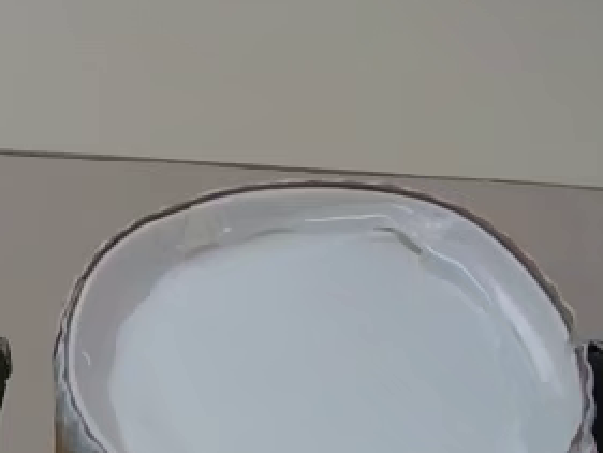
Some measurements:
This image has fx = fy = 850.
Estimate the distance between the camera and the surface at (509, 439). 8.6 cm
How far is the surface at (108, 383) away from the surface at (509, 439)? 4.1 cm
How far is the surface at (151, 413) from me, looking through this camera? 8.4 cm
